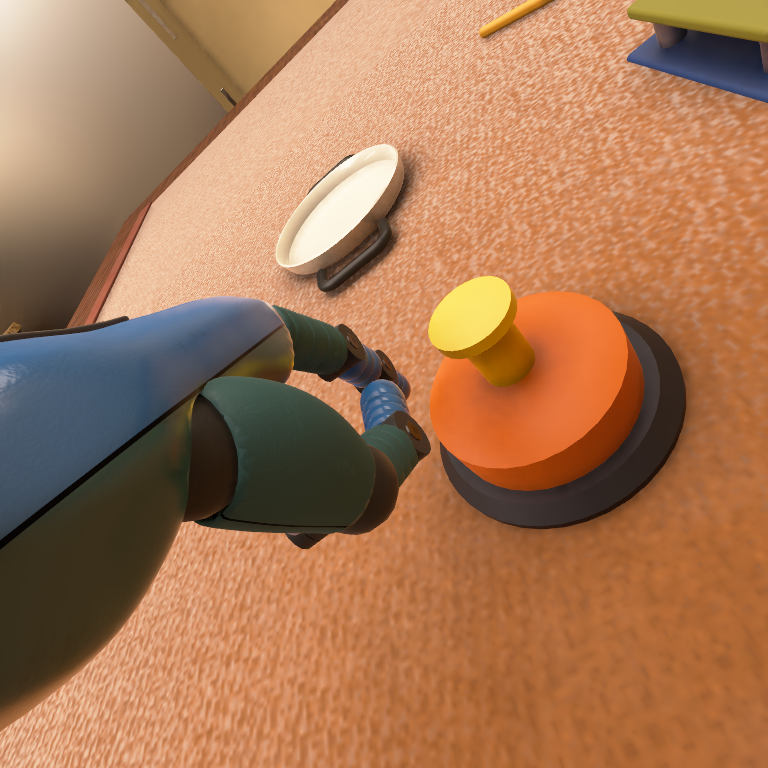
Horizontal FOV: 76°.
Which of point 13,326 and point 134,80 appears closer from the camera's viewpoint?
point 134,80

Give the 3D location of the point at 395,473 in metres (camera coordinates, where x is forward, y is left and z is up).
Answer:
(0.122, -0.003, -0.022)

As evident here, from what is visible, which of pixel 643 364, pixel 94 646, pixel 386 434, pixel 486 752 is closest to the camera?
pixel 94 646

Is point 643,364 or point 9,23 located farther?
point 9,23

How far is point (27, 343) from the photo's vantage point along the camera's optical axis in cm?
6.9

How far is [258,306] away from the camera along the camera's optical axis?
0.409ft

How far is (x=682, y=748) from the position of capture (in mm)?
136

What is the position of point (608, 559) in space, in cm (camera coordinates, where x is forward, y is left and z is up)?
(17.3, -7.9, -6.2)

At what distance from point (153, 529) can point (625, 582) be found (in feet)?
0.516

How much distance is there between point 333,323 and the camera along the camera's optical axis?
389mm

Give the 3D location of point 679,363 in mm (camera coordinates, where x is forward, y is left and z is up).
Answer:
(196, -118, 8)

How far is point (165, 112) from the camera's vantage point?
2289mm

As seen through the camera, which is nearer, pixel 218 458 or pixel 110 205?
pixel 218 458

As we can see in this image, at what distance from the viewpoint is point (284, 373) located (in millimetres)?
119

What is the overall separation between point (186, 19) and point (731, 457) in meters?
3.265

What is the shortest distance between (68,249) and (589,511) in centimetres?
309.8

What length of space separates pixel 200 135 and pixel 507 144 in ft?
8.049

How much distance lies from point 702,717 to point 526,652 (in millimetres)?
53

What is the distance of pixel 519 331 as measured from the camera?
0.614 ft

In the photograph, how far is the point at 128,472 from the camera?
6.3 centimetres

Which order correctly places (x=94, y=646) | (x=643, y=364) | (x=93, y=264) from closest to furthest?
(x=94, y=646) → (x=643, y=364) → (x=93, y=264)

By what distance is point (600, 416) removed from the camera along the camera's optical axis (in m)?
0.170

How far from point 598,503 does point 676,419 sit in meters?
0.042
